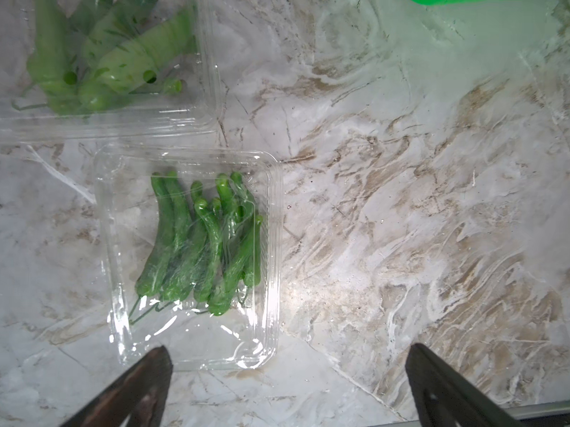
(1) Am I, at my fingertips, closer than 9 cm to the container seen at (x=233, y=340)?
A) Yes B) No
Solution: B
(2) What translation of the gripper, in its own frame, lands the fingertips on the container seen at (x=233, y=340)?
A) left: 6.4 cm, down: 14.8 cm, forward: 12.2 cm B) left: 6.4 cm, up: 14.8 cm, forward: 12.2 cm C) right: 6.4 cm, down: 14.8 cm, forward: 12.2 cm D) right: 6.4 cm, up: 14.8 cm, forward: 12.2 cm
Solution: A
